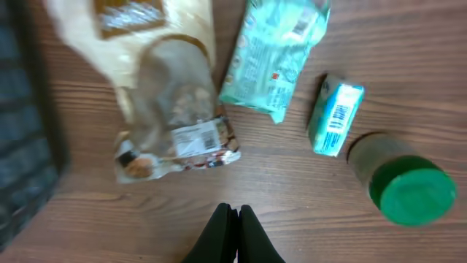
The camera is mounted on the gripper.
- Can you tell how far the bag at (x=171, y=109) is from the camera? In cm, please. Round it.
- The camera sees the bag at (x=171, y=109) at a depth of 25 centimetres.
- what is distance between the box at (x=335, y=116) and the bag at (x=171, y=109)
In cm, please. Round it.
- The distance separating the box at (x=335, y=116) and the bag at (x=171, y=109) is roughly 16 centimetres.
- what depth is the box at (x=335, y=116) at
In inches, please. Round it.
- The box at (x=335, y=116) sits 9 inches from the camera.
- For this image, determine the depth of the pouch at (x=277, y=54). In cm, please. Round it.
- The depth of the pouch at (x=277, y=54) is 23 centimetres.
